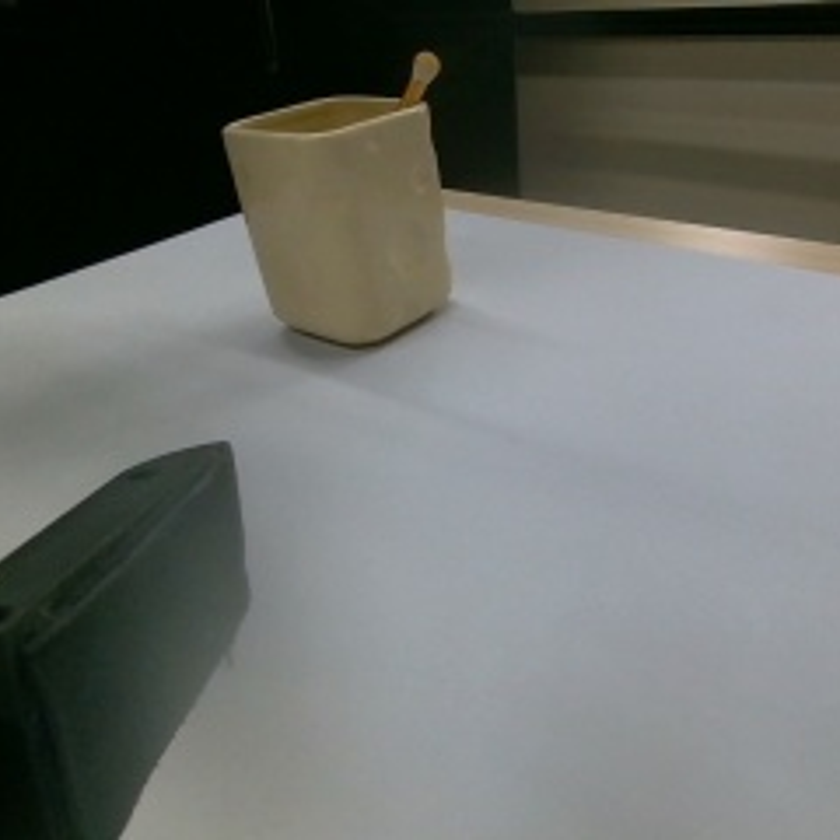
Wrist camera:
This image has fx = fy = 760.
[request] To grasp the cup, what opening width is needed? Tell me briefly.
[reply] My estimate is 98 mm.
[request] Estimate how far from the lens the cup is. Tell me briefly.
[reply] That's 347 mm.
